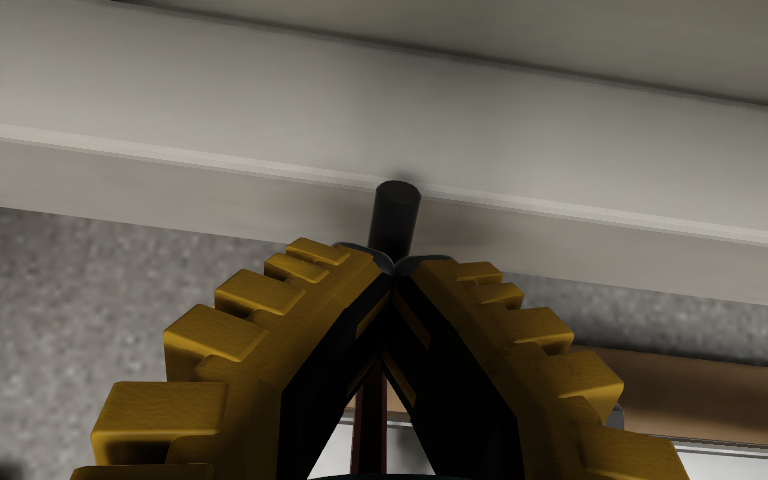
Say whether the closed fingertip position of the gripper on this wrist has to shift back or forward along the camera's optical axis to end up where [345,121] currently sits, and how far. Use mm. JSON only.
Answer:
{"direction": "forward", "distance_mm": 31}

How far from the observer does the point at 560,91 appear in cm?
15.7

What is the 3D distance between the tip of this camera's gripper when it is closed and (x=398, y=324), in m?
0.006

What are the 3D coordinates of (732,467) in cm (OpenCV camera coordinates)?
(15.1, 9.9, 21.0)

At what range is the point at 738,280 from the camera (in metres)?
0.211

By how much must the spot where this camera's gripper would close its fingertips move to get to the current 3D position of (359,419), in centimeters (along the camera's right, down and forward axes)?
(-0.6, 2.4, 0.2)

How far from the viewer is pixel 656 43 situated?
142 mm

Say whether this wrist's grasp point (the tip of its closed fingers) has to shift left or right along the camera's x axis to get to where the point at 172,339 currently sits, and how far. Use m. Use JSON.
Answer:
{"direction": "left", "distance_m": 0.035}

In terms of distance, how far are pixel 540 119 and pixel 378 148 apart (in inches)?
2.09

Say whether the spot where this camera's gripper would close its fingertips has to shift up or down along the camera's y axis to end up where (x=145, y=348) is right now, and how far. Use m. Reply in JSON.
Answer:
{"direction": "down", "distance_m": 0.046}

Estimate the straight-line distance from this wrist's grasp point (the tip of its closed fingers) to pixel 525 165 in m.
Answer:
0.070

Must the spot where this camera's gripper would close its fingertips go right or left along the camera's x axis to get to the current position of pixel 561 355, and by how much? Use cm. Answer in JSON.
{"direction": "right", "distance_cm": 3.2}

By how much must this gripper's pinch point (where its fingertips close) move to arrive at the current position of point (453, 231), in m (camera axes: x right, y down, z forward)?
(0.026, -0.024, 0.066)

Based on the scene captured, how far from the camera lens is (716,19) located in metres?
0.130

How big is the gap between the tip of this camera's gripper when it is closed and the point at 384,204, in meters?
0.030

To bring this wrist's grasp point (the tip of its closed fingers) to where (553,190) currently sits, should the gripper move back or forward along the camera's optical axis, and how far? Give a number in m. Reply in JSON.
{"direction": "forward", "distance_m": 0.033}

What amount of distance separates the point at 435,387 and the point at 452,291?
0.065ft

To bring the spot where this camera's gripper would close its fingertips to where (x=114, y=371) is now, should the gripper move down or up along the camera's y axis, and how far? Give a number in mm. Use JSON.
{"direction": "down", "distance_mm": 59}

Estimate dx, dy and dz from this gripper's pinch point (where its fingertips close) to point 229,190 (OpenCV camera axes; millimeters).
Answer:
(-53, -37, 46)

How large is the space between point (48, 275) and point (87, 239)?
3.1 cm
